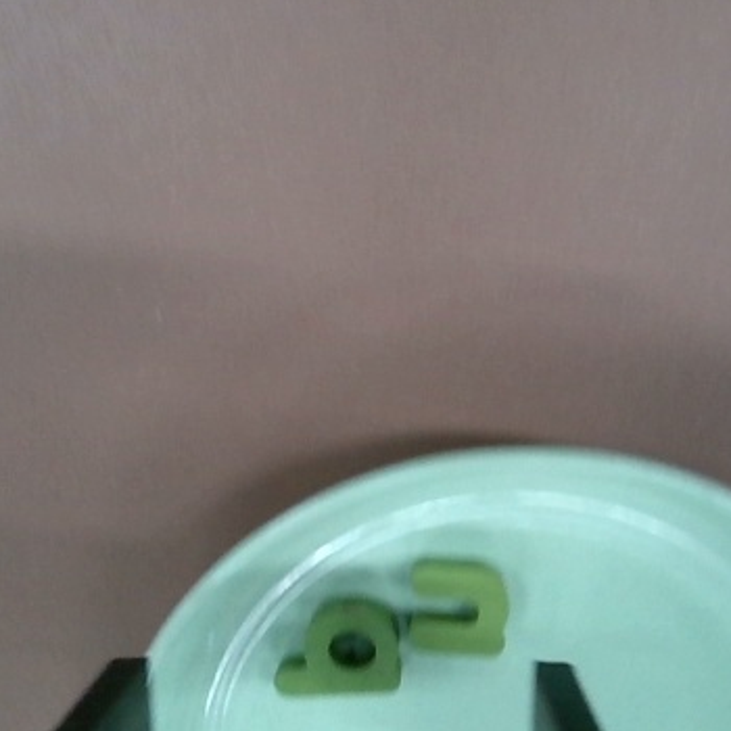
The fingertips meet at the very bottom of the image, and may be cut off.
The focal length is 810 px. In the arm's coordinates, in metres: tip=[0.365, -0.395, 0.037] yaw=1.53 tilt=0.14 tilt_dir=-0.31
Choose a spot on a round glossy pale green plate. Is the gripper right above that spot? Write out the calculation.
Round glossy pale green plate: pixel (729, 650)
Spot straight below the gripper: (354, 636)
Offset right in the picture ≈ 0.093 m
Offset up in the picture ≈ -0.007 m
Picture right, in the arm's axes = (cos(yaw), sin(yaw)) = (cos(1.53), sin(1.53)) = (0.041, 0.999)
Picture up, in the arm's axes = (-sin(yaw), cos(yaw)) = (-0.999, 0.041)
Move = offset right · picture right + offset up · picture up = 0.093 · (0.041, 0.999) + (-0.007) · (-0.999, 0.041) = (0.011, 0.093) m
Target = tip + move = (0.365, -0.395) + (0.011, 0.093) = (0.376, -0.302) m
Length of the move = √(0.011² + 0.093²) = 0.094 m
Lined up (within 0.02 m)? 0.094 ≥ 0.02, so no
